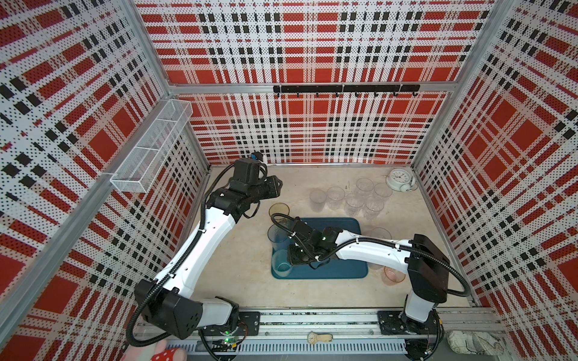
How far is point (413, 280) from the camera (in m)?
0.451
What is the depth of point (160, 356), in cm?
64.6
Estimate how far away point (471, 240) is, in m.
0.875
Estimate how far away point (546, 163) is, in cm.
60.1
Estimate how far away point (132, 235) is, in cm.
73.7
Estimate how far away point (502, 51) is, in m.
0.730
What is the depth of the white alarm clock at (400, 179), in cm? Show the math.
Edges: (386, 179), (415, 179)
Real size ≈ 13.9 cm
Size in the image = 415 - 386 = 29 px
Focal length ≈ 220 px
Distance = focal length * real size / size in the image = 220 * 13.9 / 29 = 105.4 cm
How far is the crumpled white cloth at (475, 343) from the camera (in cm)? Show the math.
Edges: (447, 343), (503, 343)
Real size ≈ 16.8 cm
Size in the image = 503 - 447 = 56 px
Distance = focal length * real size / size in the image = 220 * 16.8 / 56 = 66.0 cm
